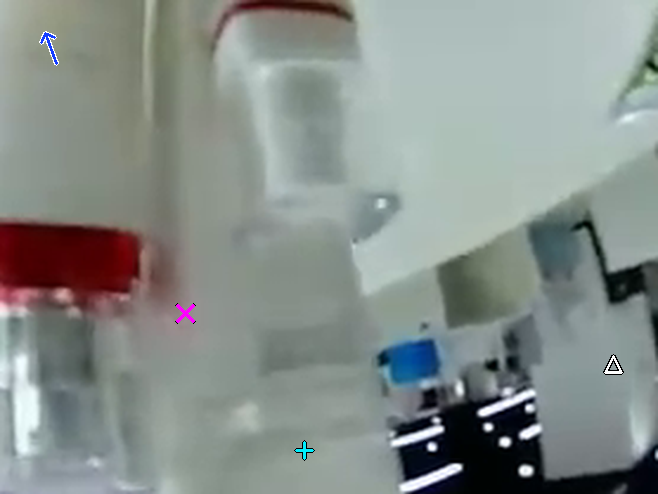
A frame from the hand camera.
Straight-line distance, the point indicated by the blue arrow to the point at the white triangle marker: 4.87 metres.
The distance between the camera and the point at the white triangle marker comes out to 3.95 metres.
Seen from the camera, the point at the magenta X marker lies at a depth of 0.09 metres.
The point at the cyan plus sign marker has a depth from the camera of 0.10 metres.
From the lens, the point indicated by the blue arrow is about 0.08 metres away.
